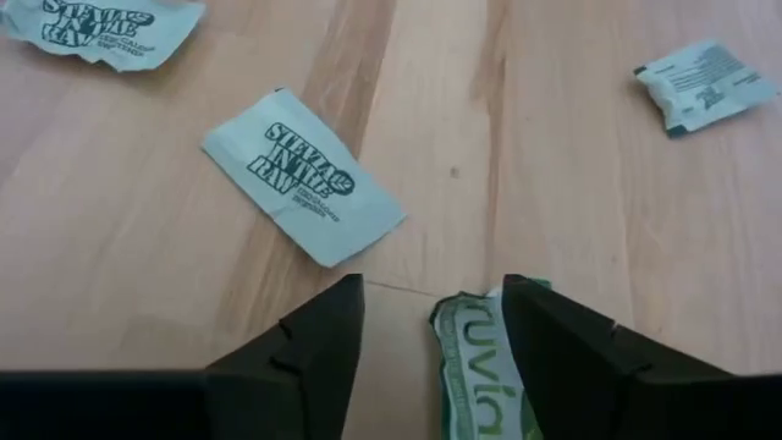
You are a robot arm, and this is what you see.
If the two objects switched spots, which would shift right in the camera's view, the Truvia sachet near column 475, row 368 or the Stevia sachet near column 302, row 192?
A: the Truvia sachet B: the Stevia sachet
B

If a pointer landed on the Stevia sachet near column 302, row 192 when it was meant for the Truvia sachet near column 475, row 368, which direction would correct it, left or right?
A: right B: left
A

